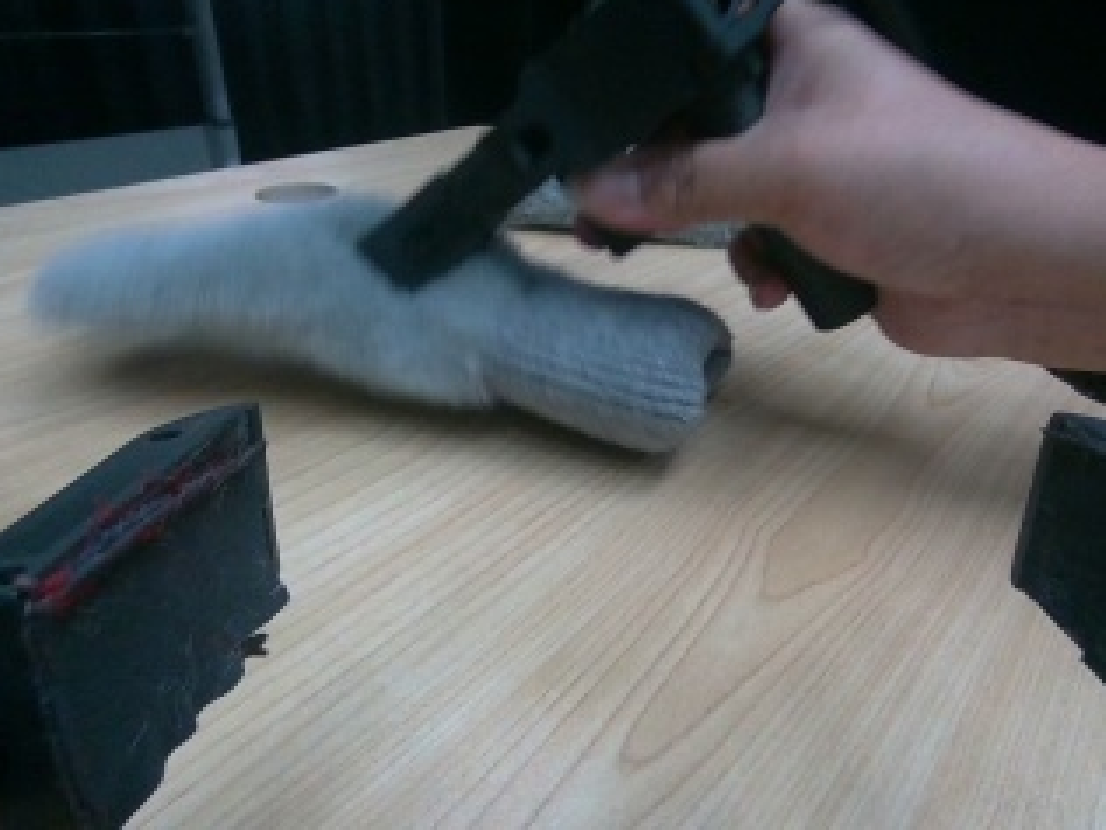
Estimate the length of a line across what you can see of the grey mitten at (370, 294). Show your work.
True size ~ 20.5 cm
Edges: (106, 237), (721, 371)
Size in pixels = sqrt((721 - 106)**2 + (371 - 237)**2) = 629 px
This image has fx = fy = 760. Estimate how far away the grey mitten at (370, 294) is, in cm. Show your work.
Depth = focal length * true size / size in pixels = 760 * 20.5 / 629 = 24.8 cm
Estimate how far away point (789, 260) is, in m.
0.213
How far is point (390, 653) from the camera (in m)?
0.167
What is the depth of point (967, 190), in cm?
17.6
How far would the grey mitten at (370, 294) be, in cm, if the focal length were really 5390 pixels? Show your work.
Depth = focal length * true size / size in pixels = 5390 * 20.5 / 629 = 175.7 cm
